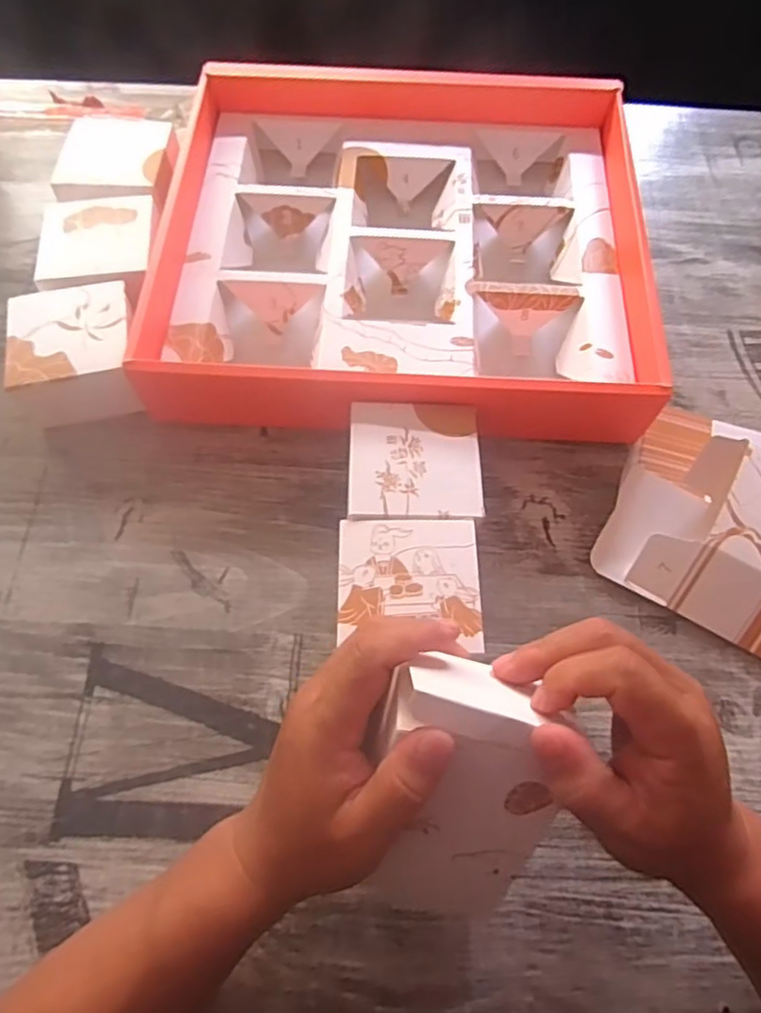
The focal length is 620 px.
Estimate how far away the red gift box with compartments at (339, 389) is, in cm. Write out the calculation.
Opposite edges: (129, 332), (666, 336)
True span ≈ 44.7 cm
Apparent span = √((666 − 129)² + (336 − 332)²) = 537 px
Depth = focal length × true span ÷ apparent span = 620 × 44.7 ÷ 537 = 51.6 cm
